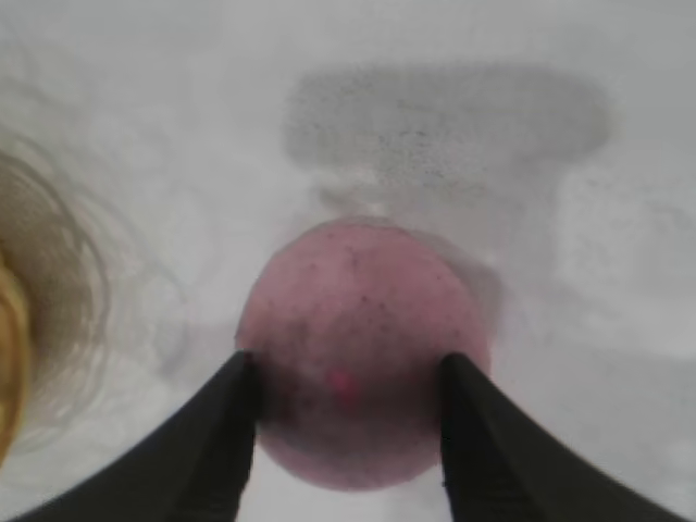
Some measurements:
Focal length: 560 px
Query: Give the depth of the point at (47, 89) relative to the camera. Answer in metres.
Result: 0.179
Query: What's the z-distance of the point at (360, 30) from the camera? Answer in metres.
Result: 0.158
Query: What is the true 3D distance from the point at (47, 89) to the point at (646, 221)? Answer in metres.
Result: 0.182
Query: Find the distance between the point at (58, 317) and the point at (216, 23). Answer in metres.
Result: 0.108
